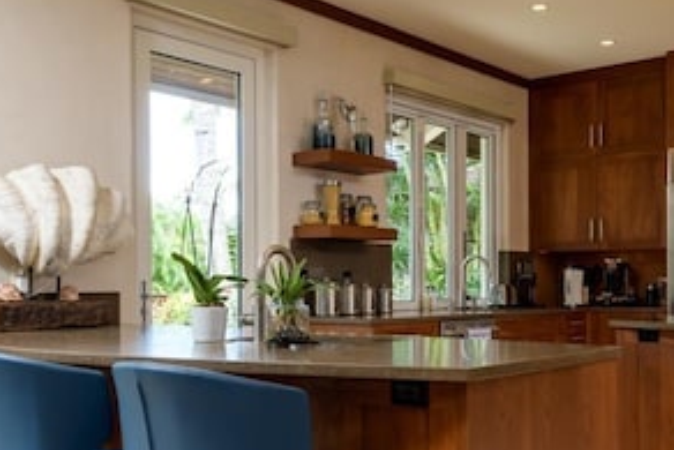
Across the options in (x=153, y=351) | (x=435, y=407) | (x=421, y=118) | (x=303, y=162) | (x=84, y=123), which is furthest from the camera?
(x=421, y=118)

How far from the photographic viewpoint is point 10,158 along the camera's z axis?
360 cm

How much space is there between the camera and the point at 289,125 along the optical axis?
4844 mm

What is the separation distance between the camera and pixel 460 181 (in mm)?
6289

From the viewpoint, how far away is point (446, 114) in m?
6.18

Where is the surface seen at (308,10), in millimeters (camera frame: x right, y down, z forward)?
(-152, -1225, 4986)

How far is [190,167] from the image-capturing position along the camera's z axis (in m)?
4.46

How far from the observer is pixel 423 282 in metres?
5.92

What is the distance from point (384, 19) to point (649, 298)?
9.78ft

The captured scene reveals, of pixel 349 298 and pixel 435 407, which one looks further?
pixel 349 298

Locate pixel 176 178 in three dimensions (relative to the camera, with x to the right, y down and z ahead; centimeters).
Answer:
(-79, -23, 439)

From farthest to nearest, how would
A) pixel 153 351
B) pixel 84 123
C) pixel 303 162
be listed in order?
pixel 303 162, pixel 84 123, pixel 153 351

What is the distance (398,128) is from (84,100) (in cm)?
247

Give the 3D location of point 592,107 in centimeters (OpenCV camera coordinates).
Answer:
(201, -93, 655)

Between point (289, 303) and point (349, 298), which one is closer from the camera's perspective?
point (289, 303)

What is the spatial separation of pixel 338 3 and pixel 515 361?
11.6ft

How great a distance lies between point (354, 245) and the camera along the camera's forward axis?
5.31 m

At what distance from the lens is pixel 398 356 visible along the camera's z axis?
6.94ft

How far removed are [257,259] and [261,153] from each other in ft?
1.92

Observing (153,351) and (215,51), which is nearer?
(153,351)

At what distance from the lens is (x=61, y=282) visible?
3667mm

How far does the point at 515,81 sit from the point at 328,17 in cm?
221

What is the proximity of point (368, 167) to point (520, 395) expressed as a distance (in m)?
3.07
